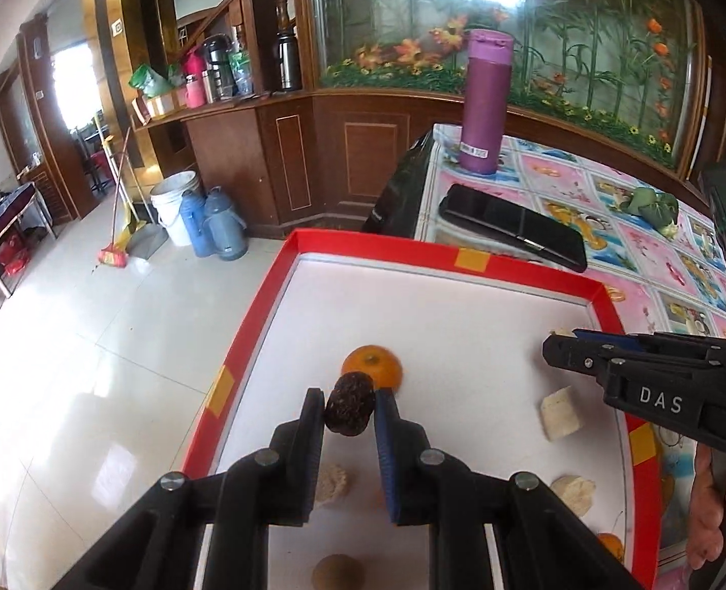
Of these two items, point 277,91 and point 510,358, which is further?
point 277,91

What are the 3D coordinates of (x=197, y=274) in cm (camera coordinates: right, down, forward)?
(-82.6, -11.3, 140.6)

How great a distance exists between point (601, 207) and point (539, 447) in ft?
1.402

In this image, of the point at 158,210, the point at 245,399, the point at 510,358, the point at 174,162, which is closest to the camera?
the point at 245,399

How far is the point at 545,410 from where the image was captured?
147mm

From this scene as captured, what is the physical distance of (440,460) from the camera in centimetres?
7.3

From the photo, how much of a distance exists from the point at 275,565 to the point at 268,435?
7.0 centimetres

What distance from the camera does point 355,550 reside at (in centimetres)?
10.7

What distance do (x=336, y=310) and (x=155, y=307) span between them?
1.444m

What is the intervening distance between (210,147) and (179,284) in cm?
69.0

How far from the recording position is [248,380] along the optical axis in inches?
6.56

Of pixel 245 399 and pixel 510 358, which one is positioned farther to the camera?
pixel 510 358

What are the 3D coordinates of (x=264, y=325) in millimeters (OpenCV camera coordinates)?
(-61, 19, 187)

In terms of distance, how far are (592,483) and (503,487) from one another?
10.8cm

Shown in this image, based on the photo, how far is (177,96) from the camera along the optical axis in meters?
1.177

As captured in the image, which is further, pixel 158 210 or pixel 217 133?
pixel 158 210

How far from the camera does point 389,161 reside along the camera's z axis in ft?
4.170

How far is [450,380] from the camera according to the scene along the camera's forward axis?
17.2 centimetres

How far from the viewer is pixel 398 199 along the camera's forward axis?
0.338 m

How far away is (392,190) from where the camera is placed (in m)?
0.375

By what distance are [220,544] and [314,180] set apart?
59.40 inches

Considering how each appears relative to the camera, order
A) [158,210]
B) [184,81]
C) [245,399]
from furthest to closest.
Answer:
[158,210]
[184,81]
[245,399]

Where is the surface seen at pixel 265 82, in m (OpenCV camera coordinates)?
(-0.417, -0.960, 1.108)
